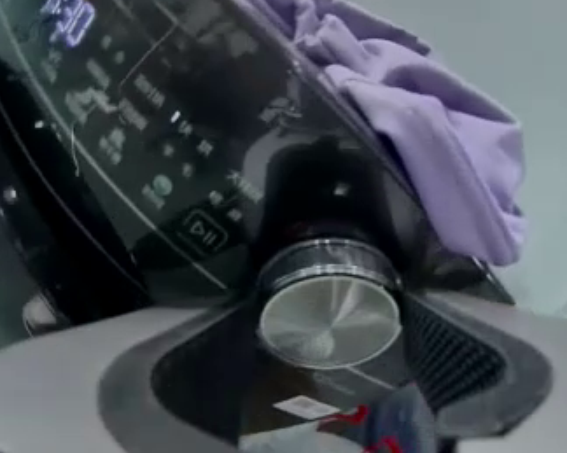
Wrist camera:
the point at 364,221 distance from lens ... 11 centimeters.
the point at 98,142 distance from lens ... 10 centimeters.
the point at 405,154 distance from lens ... 9 centimeters.
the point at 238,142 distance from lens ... 9 centimeters.
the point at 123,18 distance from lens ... 8 centimeters.
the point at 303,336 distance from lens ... 13 centimeters.
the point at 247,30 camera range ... 8 centimeters.
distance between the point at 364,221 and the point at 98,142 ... 12 centimeters.
